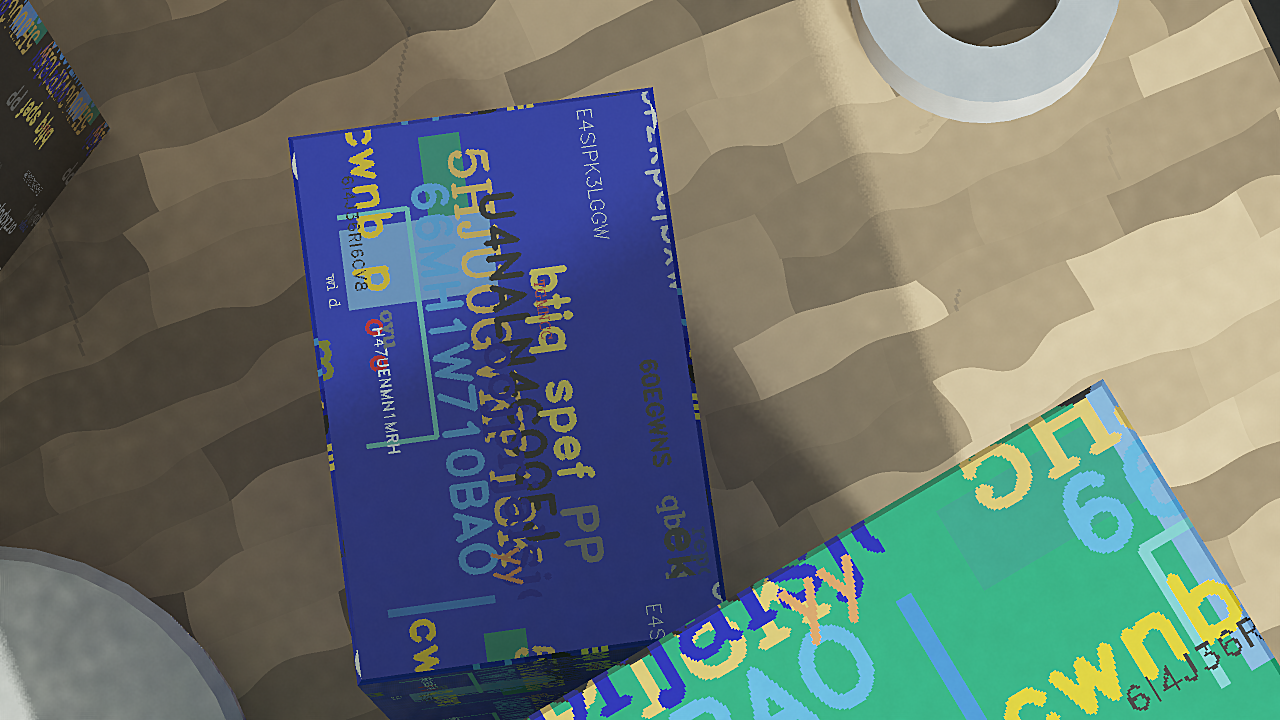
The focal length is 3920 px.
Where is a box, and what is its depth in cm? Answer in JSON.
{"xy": [505, 400], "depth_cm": 63.6}
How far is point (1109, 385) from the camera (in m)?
0.815
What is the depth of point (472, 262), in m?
0.640
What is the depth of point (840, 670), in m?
0.509
